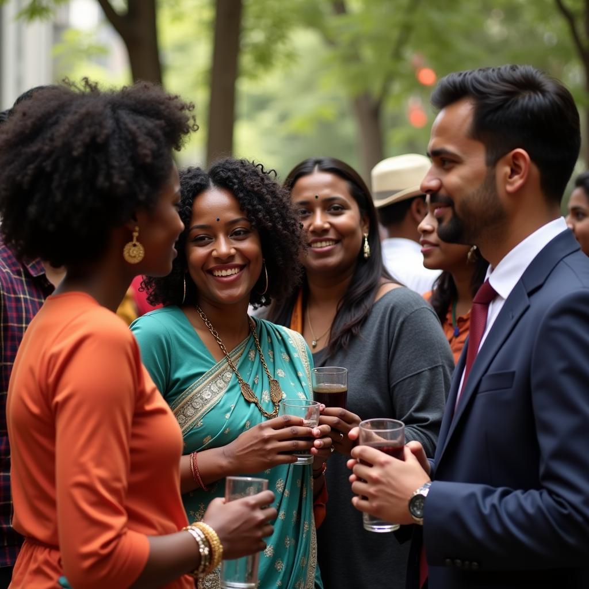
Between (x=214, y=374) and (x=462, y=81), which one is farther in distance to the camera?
(x=214, y=374)

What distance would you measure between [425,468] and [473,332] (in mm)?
497

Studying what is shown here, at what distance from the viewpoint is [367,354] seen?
12.8 ft

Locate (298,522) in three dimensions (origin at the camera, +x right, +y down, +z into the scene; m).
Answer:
(0.02, 0.94, 3.29)

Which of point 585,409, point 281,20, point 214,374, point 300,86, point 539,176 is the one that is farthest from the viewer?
point 300,86

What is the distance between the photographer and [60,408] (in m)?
2.05

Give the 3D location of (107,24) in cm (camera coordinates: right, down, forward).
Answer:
(-288, -416, 1237)

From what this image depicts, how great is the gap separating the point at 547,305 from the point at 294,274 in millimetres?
1710

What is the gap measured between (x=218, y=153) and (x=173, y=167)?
173cm

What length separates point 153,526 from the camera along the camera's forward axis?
2271mm

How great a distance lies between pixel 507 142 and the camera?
2.50m

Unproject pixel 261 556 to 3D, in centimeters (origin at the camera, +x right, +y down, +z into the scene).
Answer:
(-13, 102, 313)

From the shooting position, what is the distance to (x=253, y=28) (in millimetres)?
12234

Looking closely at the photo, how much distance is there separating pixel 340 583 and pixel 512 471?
1.74 metres

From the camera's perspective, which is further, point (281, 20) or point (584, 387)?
point (281, 20)

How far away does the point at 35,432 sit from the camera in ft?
7.04

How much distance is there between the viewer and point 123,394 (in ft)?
6.85

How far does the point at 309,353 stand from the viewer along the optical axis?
145 inches

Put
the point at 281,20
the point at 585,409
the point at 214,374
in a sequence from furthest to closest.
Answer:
the point at 281,20, the point at 214,374, the point at 585,409

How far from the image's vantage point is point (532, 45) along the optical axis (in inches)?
535

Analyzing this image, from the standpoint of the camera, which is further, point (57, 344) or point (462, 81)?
point (462, 81)

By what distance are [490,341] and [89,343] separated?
3.82ft

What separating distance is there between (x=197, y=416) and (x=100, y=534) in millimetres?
1148
